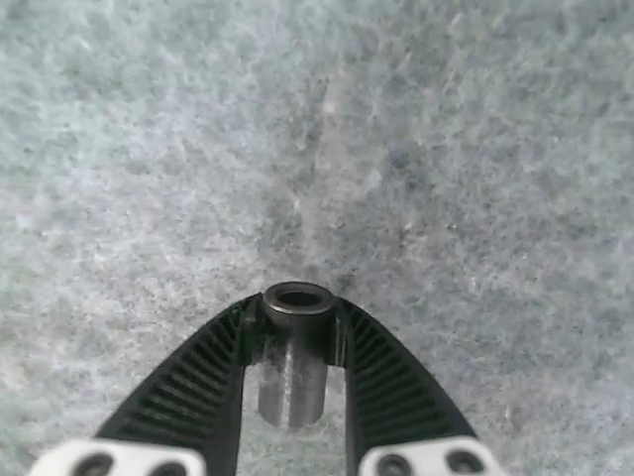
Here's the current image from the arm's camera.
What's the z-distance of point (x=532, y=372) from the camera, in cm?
Approx. 14.4 cm.
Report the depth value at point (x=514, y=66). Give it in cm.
Approx. 11.5 cm.
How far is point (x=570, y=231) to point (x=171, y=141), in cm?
Approx. 11.5 cm.
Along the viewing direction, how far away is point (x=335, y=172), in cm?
Approx. 12.6 cm.
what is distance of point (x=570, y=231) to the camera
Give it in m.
Approx. 0.128 m.
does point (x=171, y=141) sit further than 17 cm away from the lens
No.
